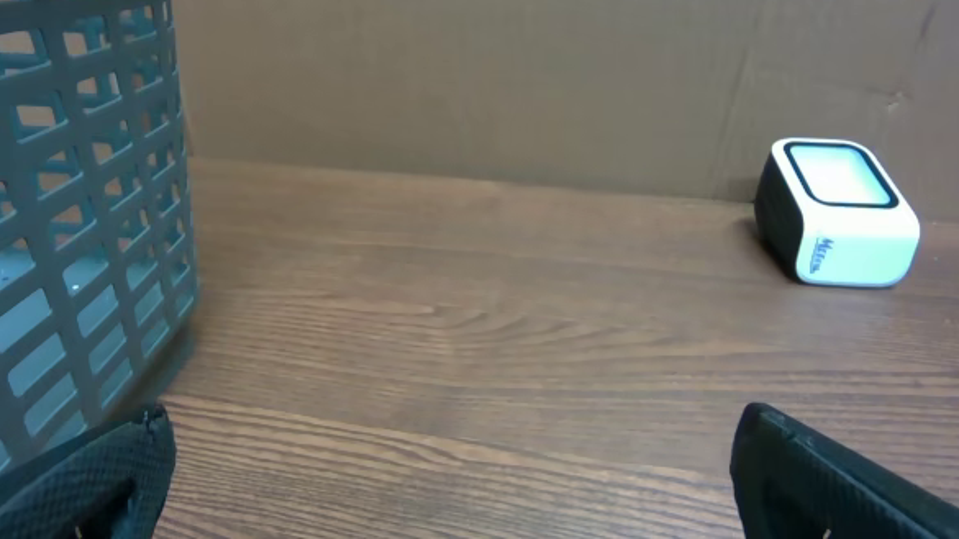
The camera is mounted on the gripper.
how far to the basket located at (58, 287) from the fingertips
Answer in centimeters.
19.6 cm
